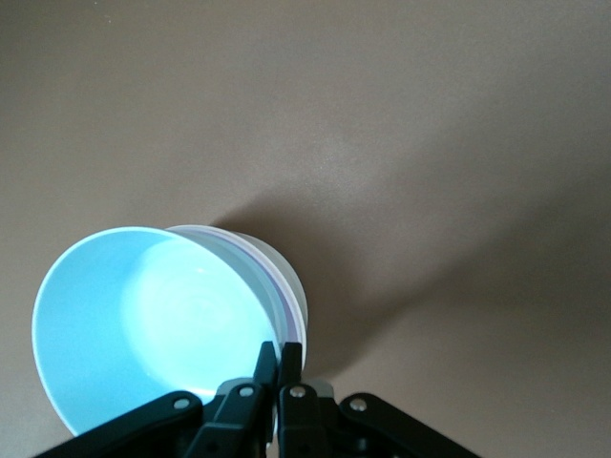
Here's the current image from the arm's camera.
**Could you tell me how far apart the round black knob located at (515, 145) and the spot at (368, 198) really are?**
Not in the image.

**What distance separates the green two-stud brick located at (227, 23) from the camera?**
Not found.

**Give a pixel on the blue bowl, and its distance along the optical axis in centimetres.**
(143, 315), 20.2 centimetres

